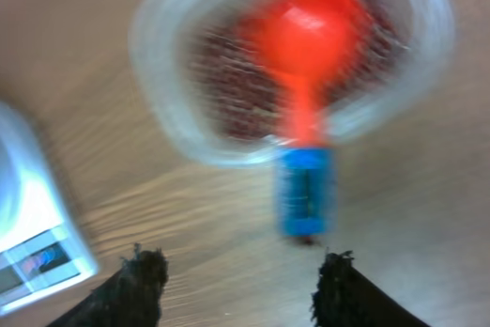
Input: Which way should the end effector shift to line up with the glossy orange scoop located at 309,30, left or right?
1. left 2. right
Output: 2. right
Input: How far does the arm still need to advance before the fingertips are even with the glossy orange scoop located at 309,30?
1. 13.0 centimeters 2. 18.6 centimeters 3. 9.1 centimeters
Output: 1. 13.0 centimeters
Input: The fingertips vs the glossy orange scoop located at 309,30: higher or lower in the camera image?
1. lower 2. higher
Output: 1. lower
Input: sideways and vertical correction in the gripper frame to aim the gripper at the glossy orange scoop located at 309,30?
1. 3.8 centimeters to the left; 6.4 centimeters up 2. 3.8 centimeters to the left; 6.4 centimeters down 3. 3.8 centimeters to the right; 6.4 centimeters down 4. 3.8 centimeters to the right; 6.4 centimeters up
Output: 4. 3.8 centimeters to the right; 6.4 centimeters up
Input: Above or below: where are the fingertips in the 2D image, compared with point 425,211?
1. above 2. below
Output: 2. below
